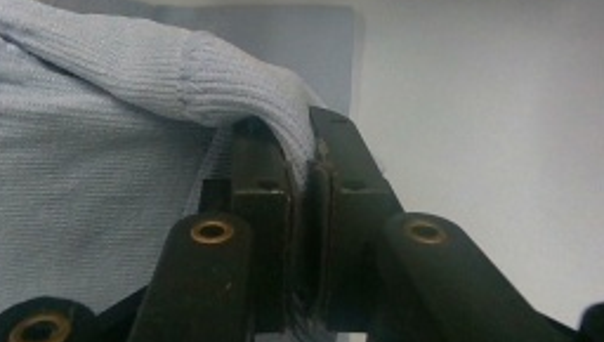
what depth is the ribbed hem at (237, 83) at
1: 0.20 metres
2: 0.05 metres
3: 0.10 metres
3
From the camera, how far is the point at (371, 222)?
1: 0.21 metres
2: 0.13 metres
3: 0.08 metres
3
So which is further, the point at (388, 135) or the point at (182, 274)?
1: the point at (388, 135)
2: the point at (182, 274)
1
Which one's nearer, the point at (421, 251) or the point at (555, 185)?
1: the point at (421, 251)
2: the point at (555, 185)
1
